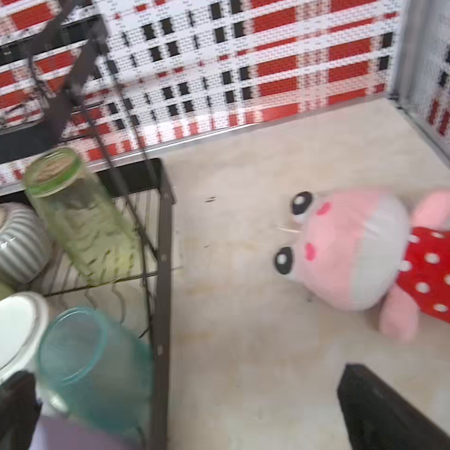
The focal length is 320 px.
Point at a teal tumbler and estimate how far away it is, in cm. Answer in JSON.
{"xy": [94, 362], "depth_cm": 21.9}
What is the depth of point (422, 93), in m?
0.519
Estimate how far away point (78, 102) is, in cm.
21.8
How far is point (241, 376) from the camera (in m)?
0.304
